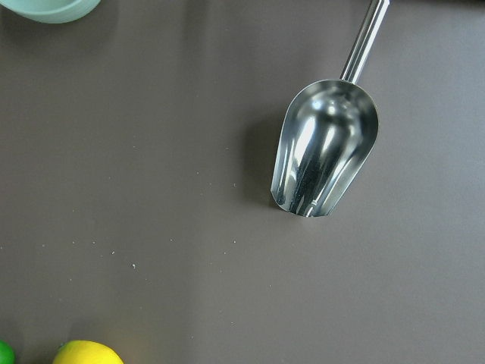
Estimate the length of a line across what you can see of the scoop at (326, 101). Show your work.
True span: about 8.6 cm
Edges: (299, 92), (377, 119)
Span in pixels = sqrt((377 - 299)^2 + (119 - 92)^2) = 83 px
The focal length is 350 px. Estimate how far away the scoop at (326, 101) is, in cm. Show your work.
Distance = focal length * true span / span in pixels = 350 * 8.6 / 83 = 36.3 cm
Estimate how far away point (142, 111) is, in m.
0.402
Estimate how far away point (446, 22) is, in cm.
42.1
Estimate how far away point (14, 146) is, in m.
0.395
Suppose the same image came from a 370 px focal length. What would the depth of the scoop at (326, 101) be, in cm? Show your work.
Distance = focal length * true span / span in pixels = 370 * 8.6 / 83 = 38.3 cm
